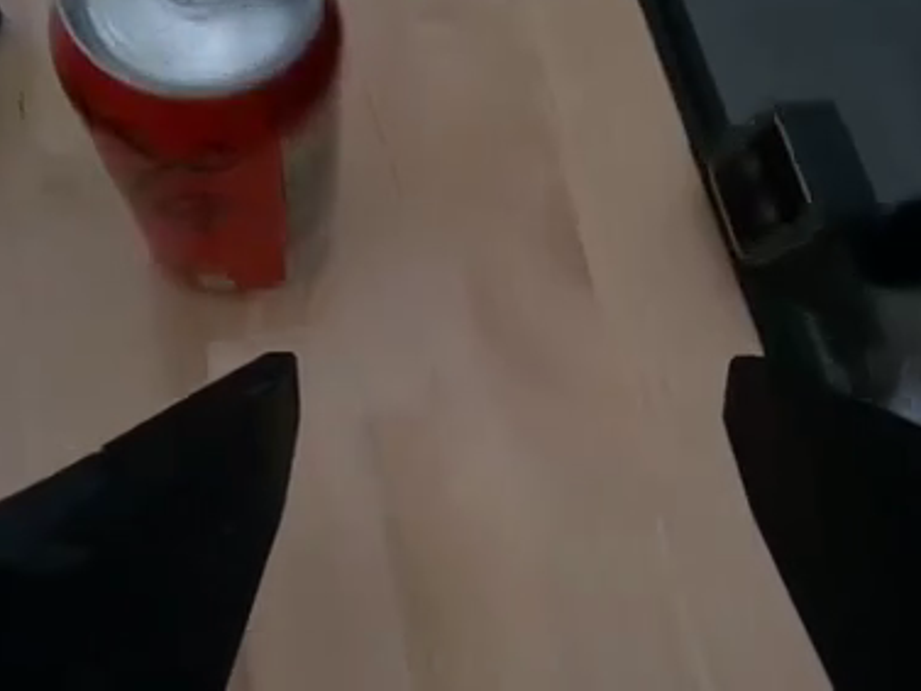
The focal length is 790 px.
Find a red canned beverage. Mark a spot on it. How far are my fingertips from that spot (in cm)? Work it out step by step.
Where the fingertips would meet: at (520, 398), depth ≈ 11.0 cm
Red canned beverage: at (194, 18), depth ≈ 16.6 cm
Forward = object depth − fingertip depth = 16.6 − 11.0 = 5.6 cm
Right of the fingertips ≈ -6.3 cm
Down from the fingertips ≈ -7.0 cm
Straight-line distance = √(forward² + right² + down²) = √(5.6² + (-6.3)² + (-7.0)²) = 11.0 cm
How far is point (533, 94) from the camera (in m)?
0.31
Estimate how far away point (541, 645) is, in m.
0.24
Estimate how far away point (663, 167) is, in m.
0.31
